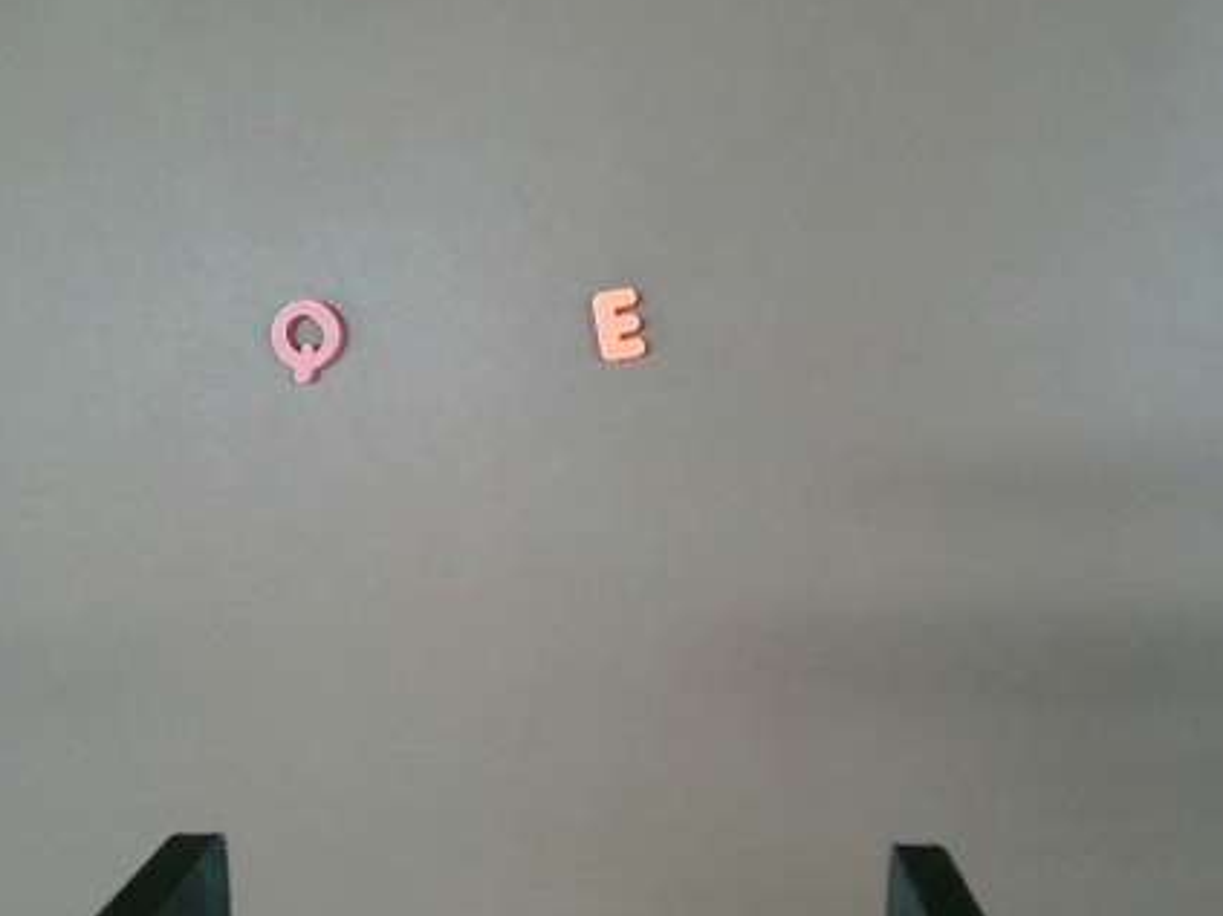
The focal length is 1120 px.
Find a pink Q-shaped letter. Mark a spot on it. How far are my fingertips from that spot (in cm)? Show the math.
Where the fingertips would meet: at (560, 898), depth: about 16.4 cm
Pink Q-shaped letter: at (305, 359), depth: about 52.2 cm
Ahead = object depth - fingertip depth = 52.2 - 16.4 = 35.8 cm
Right of the fingertips: about -14.2 cm
Down from the fingertips: about -11.6 cm
Distance = sqrt(ahead^2 + right^2 + down^2) = sqrt(35.8^2 + (-14.2)^2 + (-11.6)^2) = 40.2 cm
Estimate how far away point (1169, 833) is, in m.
0.53
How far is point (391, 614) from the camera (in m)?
0.53
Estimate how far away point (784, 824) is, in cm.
53.3
